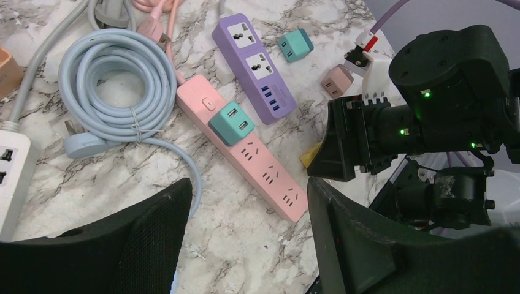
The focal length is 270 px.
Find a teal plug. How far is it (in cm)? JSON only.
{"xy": [295, 43], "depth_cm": 42.4}
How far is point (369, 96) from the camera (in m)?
0.321
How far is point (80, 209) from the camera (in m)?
0.269
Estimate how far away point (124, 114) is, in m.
0.272
